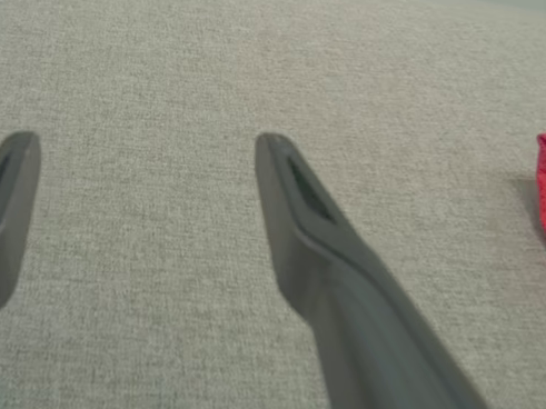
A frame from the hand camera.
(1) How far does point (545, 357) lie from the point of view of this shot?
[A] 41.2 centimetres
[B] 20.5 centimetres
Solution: B
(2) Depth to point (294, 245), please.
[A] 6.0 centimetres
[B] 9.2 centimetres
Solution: B
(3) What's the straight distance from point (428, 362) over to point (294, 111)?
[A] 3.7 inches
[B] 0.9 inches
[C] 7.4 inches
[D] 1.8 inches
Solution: C
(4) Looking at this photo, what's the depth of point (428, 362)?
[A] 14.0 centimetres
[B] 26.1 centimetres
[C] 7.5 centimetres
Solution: C
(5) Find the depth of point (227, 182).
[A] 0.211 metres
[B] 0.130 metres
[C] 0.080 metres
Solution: A
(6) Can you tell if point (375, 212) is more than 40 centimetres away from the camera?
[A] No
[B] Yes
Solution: A
